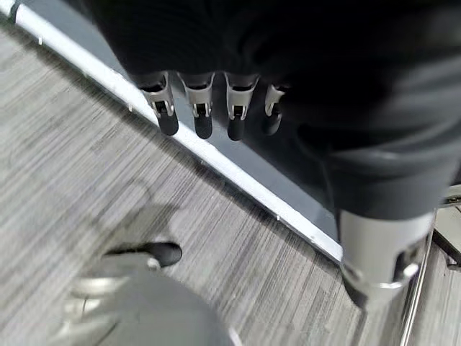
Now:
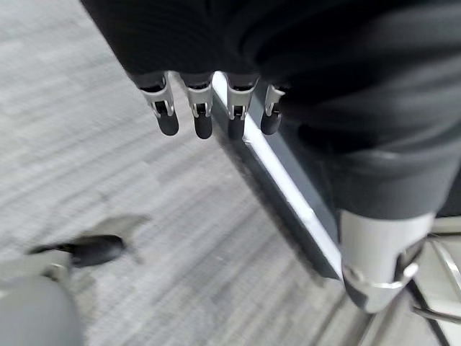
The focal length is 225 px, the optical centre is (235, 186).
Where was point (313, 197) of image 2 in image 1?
[311, 207]
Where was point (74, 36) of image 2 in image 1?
[5, 117]
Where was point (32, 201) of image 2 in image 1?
[27, 311]
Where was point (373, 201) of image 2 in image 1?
on the gripper
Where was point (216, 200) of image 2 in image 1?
[212, 236]
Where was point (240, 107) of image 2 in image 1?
on the gripper
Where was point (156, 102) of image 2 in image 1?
on the gripper
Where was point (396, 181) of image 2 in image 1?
on the gripper
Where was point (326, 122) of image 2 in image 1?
on the gripper
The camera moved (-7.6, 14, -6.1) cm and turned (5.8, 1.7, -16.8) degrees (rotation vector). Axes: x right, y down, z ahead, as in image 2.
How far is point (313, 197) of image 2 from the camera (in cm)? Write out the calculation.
In image 1: (311, 207)
Lens distortion: small
Corrected for the turn = (311, 207) rotated by (-5.8, -1.7, 16.8) degrees = (292, 250)
Parallax in y = 250 - 197 = 53 px
Pixels from centre = 250 - 186 = 64 px
Depth = (focal length × move down - pixels from centre × move ahead) / parallax = (225 × 14 - 64 × (-6.1)) / 53 = (3150 - (-390.4)) / 53 = 3540.4 / 53 = 66.8 cm
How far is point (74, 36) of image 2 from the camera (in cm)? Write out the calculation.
In image 1: (5, 117)
Lens distortion: small
Corrected for the turn = (5, 117) rotated by (-5.8, -1.7, 16.8) degrees = (27, 76)
Parallax in x = 27 - 74 = -47 px
Pixels from centre = 27 - 235 = -208 px
Depth = (focal length × move right - pixels from centre × move ahead) / parallax = (225 × (-7.6) - (-208) × (-6.1)) / (-47) = (-1710 - 1268.8) / (-47) = -2978.8 / (-47) = 63.4 cm
